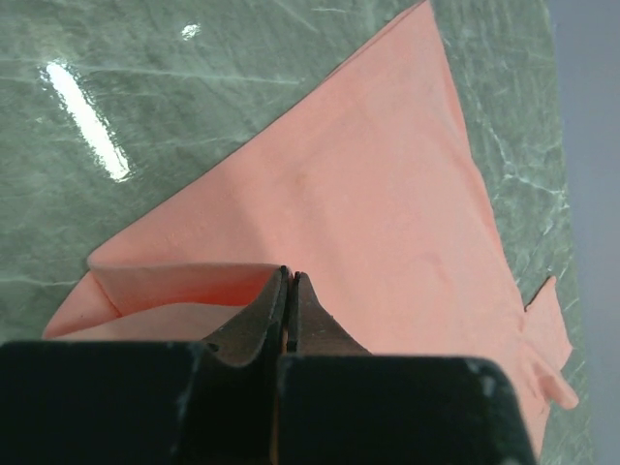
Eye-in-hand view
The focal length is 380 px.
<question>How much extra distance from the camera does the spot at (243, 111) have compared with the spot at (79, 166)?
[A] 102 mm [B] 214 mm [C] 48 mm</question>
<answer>C</answer>
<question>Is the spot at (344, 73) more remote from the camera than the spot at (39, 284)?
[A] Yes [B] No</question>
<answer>A</answer>
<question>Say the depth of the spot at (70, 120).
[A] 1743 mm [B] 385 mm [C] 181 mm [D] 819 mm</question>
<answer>C</answer>
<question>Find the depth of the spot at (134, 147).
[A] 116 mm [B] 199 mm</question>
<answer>B</answer>
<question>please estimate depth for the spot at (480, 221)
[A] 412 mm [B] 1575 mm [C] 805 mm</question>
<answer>A</answer>
